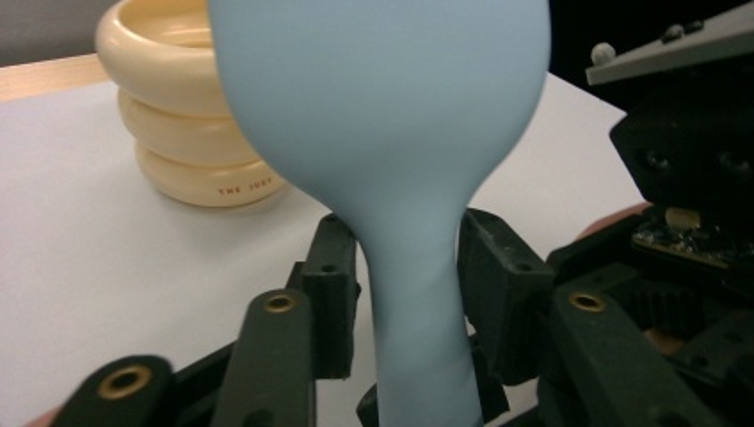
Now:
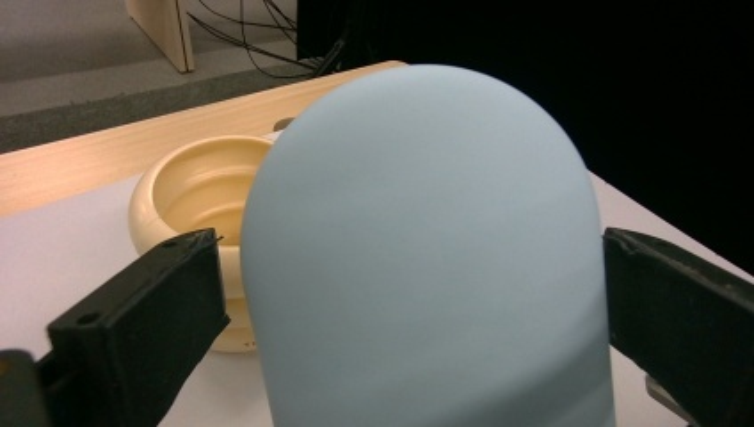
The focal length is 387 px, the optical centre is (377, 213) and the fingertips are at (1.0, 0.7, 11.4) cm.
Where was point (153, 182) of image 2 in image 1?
[120, 7]
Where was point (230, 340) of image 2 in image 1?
[202, 186]
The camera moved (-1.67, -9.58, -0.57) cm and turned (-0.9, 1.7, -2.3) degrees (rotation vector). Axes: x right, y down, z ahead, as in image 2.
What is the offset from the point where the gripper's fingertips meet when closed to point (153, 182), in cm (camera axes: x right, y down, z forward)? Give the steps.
Match in image 1: (120, 7)
Lens distortion: small
Corrected for the turn = (120, 7) rotated by (0.9, -1.7, 2.3) degrees = (110, -16)
Parallax in y = -16 − 182 = -198 px
Pixels from centre = -16 − 213 = -229 px
Depth = (focal length × move down − pixels from centre × move ahead) / parallax = (387 × (-9.58) − (-229) × (-0.57)) / (-198) = (-3707.46 − 130.53) / (-198) = -3837.99 / (-198) = 19.4 cm
Right of the camera = (x − centre x) × depth / focal length = (153 − 377) × 19.4 / 387 = -11.2 cm
Down from the camera = (y − centre y) × depth / focal length = (182 − 213) × 19.4 / 387 = -1.6 cm
From the fingertips = (right, down, depth) − fingertips = (-11.2, -1.6, 19.4) − (1.0, 0.7, 11.4) = (-12.2, -2.3, 8.0) cm
Is that point where the fingertips would close? no
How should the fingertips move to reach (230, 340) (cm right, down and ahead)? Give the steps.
Match in image 1: (202, 186)
Lens distortion: small
Corrected for the turn = (202, 186) rotated by (0.9, -1.7, 2.3) degrees = (189, 172)
Parallax in y = 172 − 340 = -168 px
Pixels from centre = 172 − 213 = -41 px
Depth = (focal length × move down − pixels from centre × move ahead) / parallax = (387 × (-9.58) − (-41) × (-0.57)) / (-168) = (-3707.46 − 23.37) / (-168) = -3730.83 / (-168) = 22.2 cm
Right of the camera = (x − centre x) × depth / focal length = (230 − 377) × 22.2 / 387 = -8.4 cm
Down from the camera = (y − centre y) × depth / focal length = (340 − 213) × 22.2 / 387 = 7.3 cm
From the fingertips = (right, down, depth) − fingertips = (-8.4, 7.3, 22.2) − (1.0, 0.7, 11.4) = (-9.4, 6.6, 10.8) cm
Is that point where the fingertips would close? no
